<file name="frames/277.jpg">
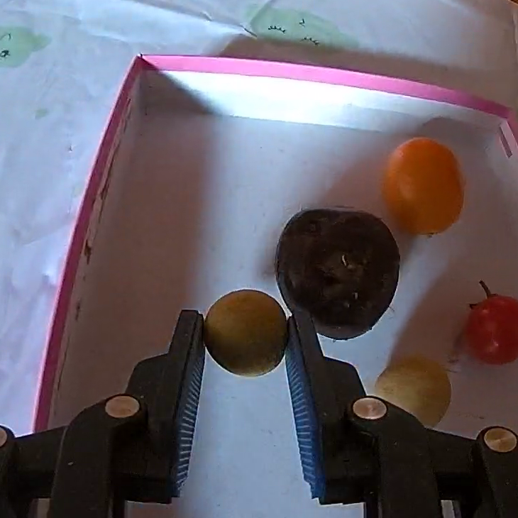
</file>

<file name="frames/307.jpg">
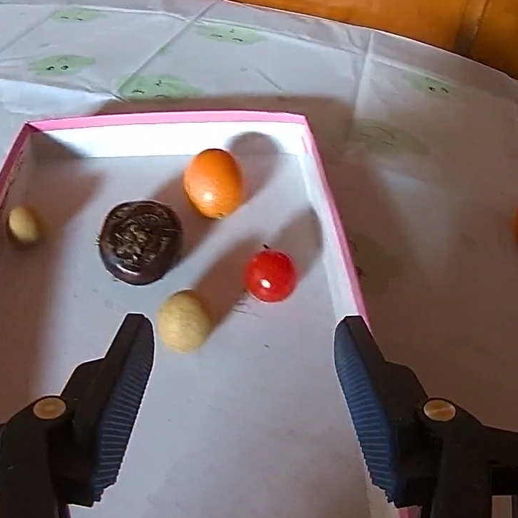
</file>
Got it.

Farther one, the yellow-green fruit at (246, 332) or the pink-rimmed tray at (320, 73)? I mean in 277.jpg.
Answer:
pink-rimmed tray
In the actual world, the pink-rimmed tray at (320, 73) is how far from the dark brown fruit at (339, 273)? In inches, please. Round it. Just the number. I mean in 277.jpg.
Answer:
4
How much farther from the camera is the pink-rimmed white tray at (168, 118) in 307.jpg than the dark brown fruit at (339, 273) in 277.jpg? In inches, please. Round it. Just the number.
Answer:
5
